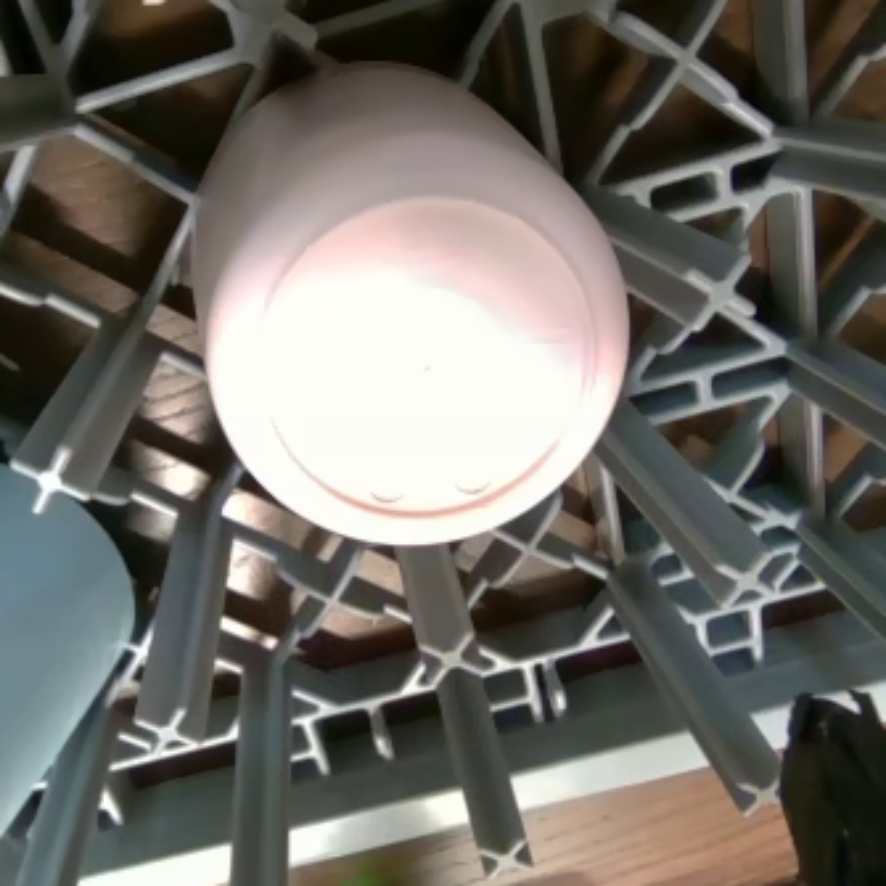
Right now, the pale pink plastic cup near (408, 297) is 6 cm from the gripper tips.
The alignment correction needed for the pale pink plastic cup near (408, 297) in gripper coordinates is 1 cm right and 5 cm up.
